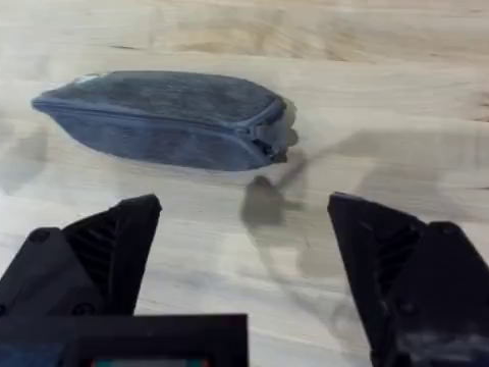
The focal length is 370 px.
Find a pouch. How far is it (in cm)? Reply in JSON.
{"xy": [170, 117], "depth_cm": 31.2}
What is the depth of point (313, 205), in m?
0.37
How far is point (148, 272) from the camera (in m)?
0.41
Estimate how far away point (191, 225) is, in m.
0.40
